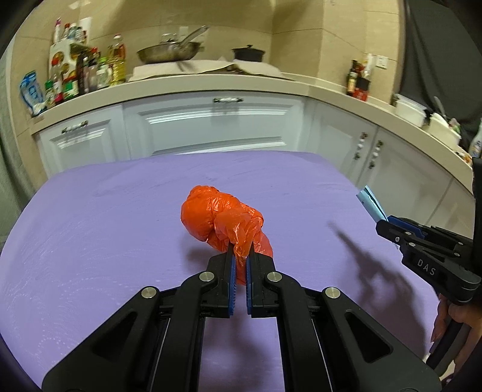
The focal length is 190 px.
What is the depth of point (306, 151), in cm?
90.7
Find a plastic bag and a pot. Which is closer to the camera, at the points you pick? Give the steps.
Plastic bag: pixel (213, 216), depth ≈ 13.8 cm
Pot: pixel (248, 53), depth ≈ 77.0 cm
Comparison: 13.8 < 77.0
Closer to the camera: plastic bag
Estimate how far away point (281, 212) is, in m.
0.273
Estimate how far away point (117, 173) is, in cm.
32.7
